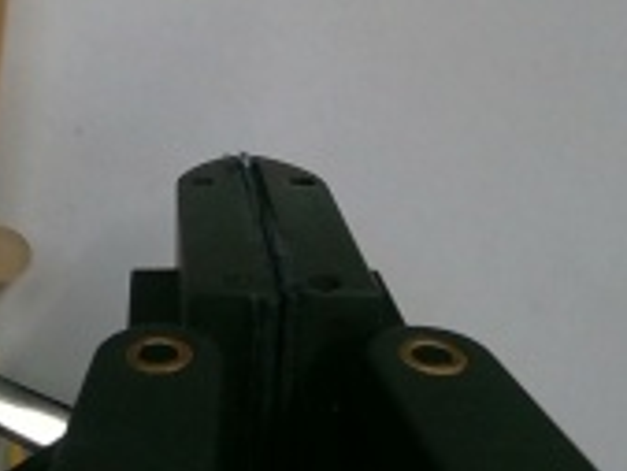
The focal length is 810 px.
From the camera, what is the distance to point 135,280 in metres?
0.088

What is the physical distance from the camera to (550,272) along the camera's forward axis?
0.517ft

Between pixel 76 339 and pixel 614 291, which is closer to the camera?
pixel 76 339

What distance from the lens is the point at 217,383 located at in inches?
2.67

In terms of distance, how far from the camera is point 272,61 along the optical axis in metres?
0.166

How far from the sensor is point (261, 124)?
0.158 m

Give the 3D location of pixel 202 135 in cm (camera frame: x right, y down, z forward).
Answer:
(-2.2, -1.9, 15.3)

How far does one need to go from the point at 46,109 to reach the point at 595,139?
0.366 ft

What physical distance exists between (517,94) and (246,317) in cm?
11.6

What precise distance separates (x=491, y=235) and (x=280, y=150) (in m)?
0.042

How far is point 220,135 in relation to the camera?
0.507 ft

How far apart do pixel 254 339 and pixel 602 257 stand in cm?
10.1

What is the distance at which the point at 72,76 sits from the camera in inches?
6.02

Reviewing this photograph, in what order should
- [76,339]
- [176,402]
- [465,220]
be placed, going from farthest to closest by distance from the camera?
[465,220], [76,339], [176,402]

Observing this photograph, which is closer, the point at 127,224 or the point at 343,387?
the point at 343,387

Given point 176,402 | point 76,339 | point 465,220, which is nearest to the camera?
point 176,402

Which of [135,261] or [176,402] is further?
[135,261]

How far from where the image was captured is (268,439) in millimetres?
81

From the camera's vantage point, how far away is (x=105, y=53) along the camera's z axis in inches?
6.19

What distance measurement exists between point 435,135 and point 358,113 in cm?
1.6

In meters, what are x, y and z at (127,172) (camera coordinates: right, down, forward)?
(-0.035, -0.012, 0.146)

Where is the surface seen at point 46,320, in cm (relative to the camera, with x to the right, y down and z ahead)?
(-4.4, 1.4, 12.9)

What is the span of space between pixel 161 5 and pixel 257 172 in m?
0.078
